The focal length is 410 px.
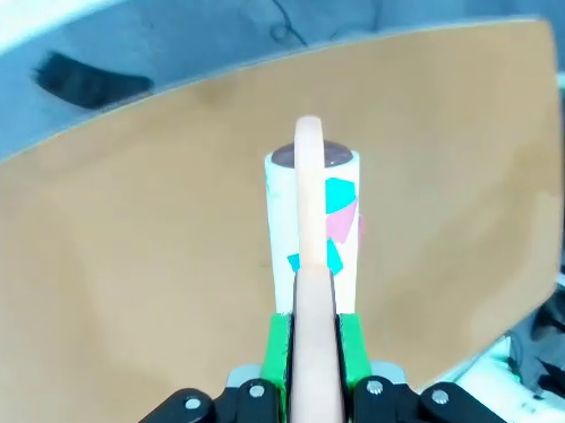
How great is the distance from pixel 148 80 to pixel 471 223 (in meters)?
0.955

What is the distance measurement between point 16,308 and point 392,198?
47.6cm

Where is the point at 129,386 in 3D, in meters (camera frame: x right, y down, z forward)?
(-0.191, 0.211, 0.450)

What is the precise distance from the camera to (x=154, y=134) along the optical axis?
38.9 cm

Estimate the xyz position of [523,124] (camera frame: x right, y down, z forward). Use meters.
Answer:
(0.404, -0.151, 0.600)

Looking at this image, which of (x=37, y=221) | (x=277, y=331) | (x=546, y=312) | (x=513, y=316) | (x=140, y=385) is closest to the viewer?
(x=277, y=331)

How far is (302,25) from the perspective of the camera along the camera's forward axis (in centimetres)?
125.1

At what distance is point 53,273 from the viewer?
38.4 cm

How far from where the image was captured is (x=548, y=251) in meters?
0.733

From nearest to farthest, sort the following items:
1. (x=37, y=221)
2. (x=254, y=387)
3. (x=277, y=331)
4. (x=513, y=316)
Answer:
1. (x=254, y=387)
2. (x=277, y=331)
3. (x=37, y=221)
4. (x=513, y=316)

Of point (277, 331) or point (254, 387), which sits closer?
point (254, 387)

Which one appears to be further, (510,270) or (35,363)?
(510,270)

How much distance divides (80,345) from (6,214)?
0.556ft

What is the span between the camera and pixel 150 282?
428mm

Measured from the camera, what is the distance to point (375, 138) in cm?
49.0

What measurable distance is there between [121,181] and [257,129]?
0.151 metres

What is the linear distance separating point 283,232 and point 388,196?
1.229 ft

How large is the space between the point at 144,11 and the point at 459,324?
1.136m

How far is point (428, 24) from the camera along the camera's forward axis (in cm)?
142.9

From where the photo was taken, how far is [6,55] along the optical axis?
0.933 metres

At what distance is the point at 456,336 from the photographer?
2.202ft

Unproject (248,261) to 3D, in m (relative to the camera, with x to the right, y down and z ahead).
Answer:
(-0.039, 0.058, 0.468)

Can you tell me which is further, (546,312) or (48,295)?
(546,312)
